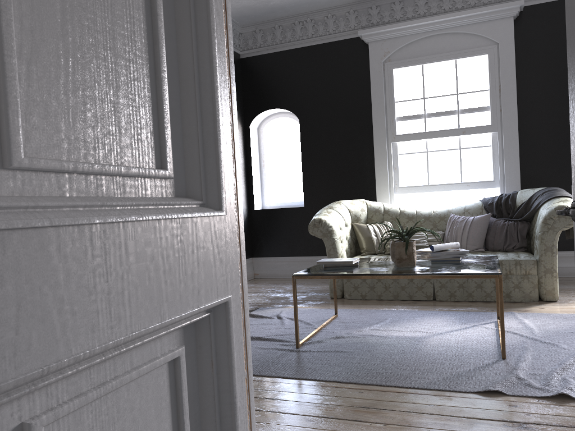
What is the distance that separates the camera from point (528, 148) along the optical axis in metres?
6.40

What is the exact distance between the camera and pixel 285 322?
457 cm

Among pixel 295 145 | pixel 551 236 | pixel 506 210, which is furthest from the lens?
pixel 295 145

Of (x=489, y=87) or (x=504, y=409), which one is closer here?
(x=504, y=409)

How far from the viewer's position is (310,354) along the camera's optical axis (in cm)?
355

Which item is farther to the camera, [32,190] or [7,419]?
[32,190]

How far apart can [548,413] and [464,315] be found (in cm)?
213

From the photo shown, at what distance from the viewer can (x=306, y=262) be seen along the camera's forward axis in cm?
755

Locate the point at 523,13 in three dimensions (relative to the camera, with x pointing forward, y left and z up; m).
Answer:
(6.34, -3.00, 2.70)

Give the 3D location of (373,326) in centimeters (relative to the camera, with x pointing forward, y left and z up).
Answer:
(425, -73, -86)

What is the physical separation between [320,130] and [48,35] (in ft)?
22.6

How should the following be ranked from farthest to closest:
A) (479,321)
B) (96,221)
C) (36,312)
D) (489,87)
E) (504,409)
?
1. (489,87)
2. (479,321)
3. (504,409)
4. (96,221)
5. (36,312)

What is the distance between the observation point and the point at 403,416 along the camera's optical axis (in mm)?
2459

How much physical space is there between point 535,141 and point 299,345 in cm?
450

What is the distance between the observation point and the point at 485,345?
3.53 meters

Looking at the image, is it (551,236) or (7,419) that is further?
(551,236)

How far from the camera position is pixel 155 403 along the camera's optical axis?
2.63 ft

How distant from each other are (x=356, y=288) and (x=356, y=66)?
3.38 metres

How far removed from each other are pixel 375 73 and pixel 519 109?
6.33 feet

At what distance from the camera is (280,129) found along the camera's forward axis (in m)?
7.98

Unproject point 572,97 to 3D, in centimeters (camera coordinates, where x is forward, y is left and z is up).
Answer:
(167, -96, 43)

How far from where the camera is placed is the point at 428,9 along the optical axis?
671 cm

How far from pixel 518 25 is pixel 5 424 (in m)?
7.22
